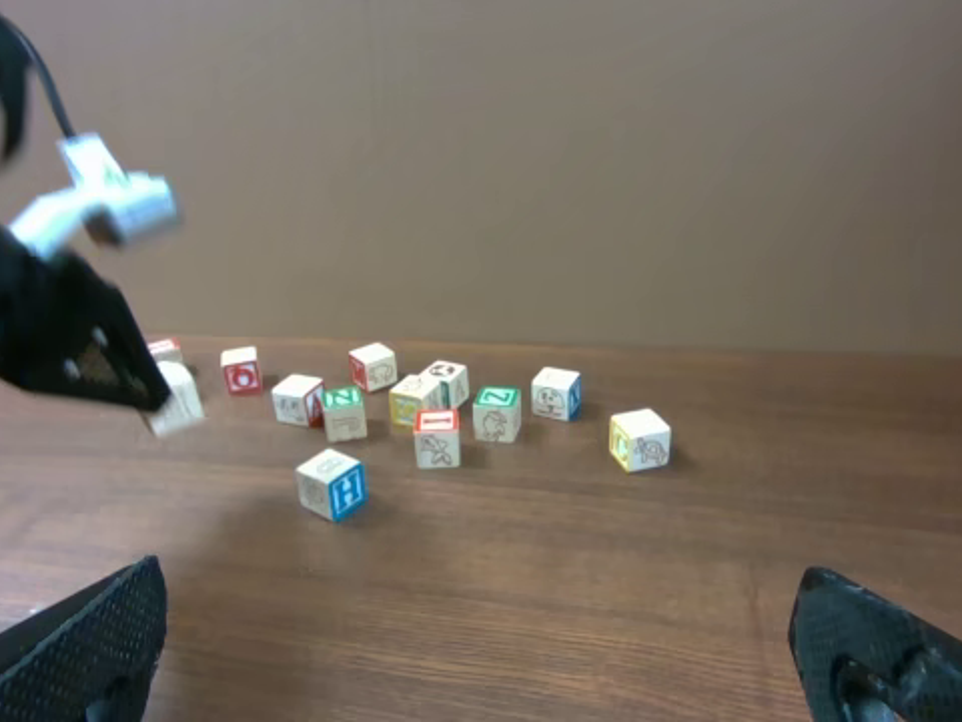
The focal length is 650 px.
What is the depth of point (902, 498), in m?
0.402
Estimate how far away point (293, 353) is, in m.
0.651
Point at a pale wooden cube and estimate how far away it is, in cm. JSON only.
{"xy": [437, 448], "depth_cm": 45.1}
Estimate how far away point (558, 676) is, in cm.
29.8
